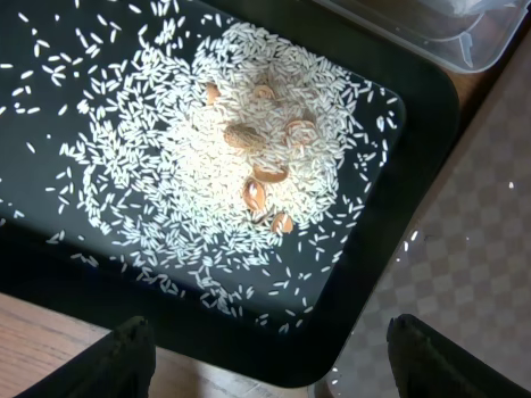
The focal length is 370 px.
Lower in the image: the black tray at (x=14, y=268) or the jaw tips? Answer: the jaw tips
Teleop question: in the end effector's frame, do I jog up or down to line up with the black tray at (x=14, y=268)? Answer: down
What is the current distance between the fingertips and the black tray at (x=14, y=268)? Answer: 17.6 cm
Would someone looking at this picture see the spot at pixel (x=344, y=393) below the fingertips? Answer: yes
